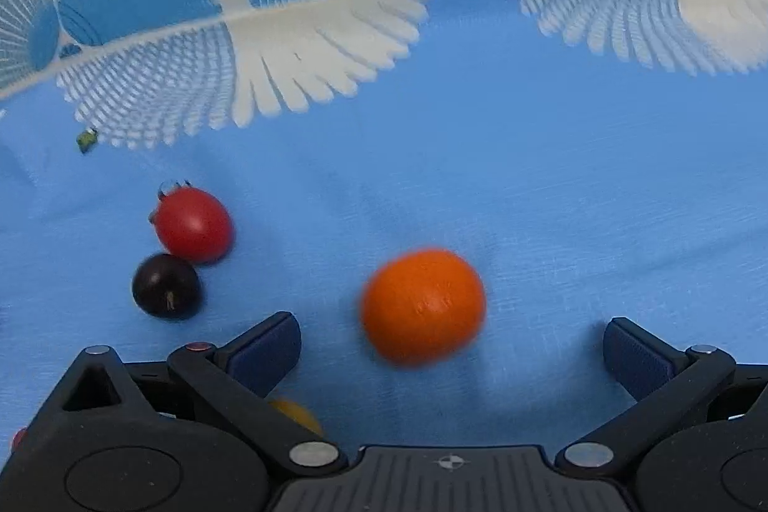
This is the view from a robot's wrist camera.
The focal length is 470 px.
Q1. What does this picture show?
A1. It shows a robot gripper reaching toward a few small, round, fruit-like items on a blue patterned cloth.

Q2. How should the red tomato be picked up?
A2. Gently, without squeezing hard.

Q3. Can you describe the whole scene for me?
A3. A black two-fingered gripper is open over a blue cloth with a white feathery pattern along the top. An orange citrus-like fruit lies between its fingers, with a small red tomato and a dark round item off to the left. A yellowish object is partly hidden behind the left finger.

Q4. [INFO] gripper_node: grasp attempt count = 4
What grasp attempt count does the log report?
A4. The log reports a grasp attempt count of 4.

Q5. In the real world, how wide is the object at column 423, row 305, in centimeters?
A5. 3.6

